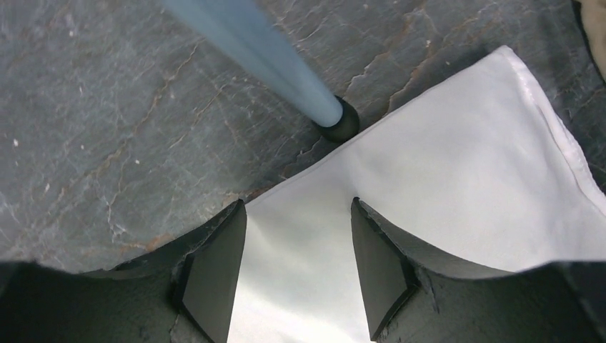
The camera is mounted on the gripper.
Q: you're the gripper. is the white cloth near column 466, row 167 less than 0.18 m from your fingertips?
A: yes
